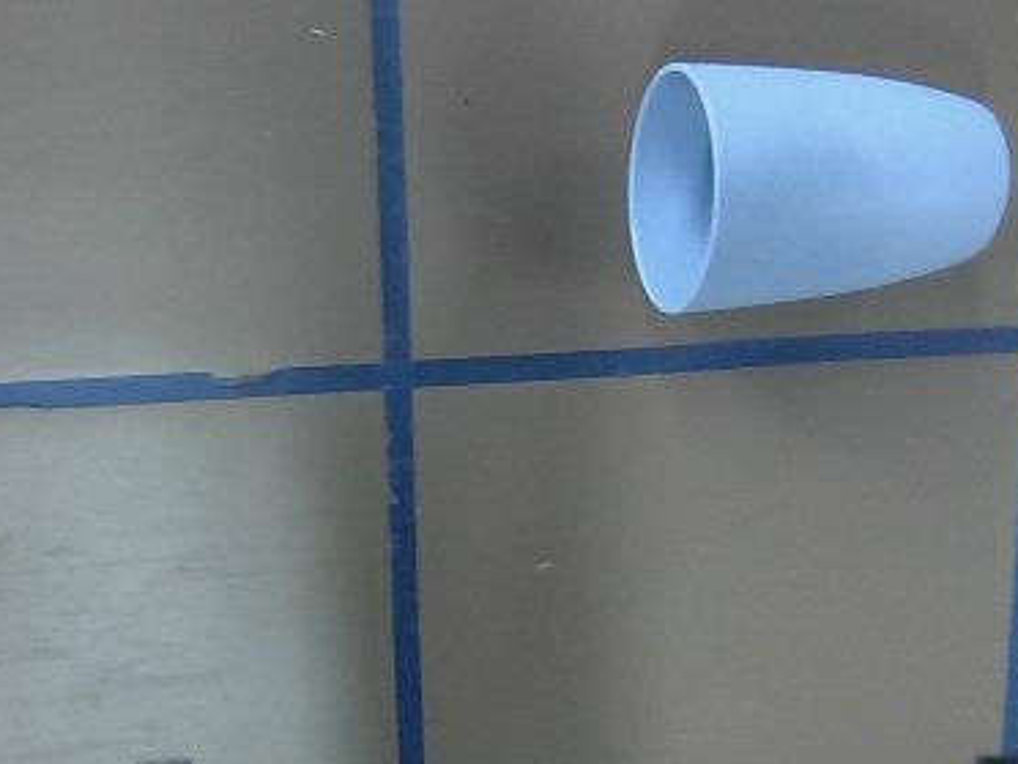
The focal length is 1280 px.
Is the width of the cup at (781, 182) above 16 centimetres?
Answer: no
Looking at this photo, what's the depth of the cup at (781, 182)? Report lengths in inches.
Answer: Its depth is about 15.3 inches.
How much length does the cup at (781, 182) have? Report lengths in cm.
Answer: 12.8 centimetres end to end.
